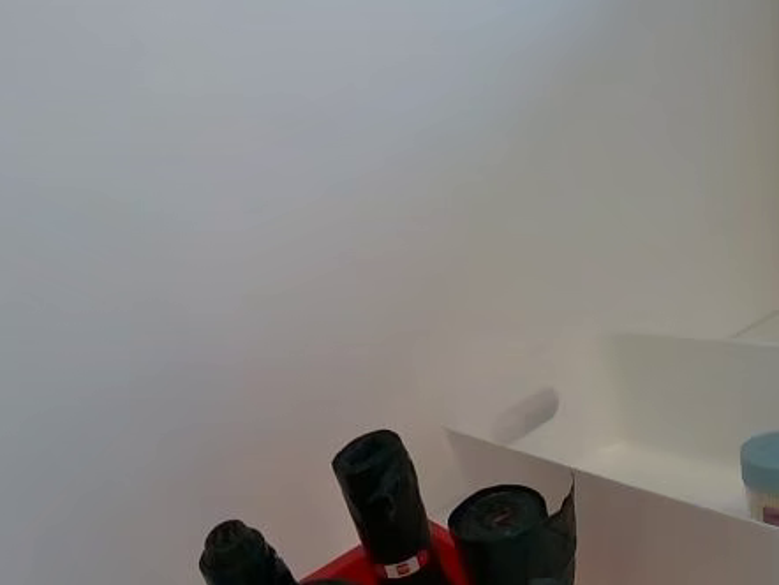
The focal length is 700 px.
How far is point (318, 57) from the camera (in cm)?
50.8
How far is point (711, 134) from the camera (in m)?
0.72
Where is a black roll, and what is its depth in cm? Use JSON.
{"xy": [374, 469], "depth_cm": 39.2}
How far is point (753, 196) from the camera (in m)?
0.77
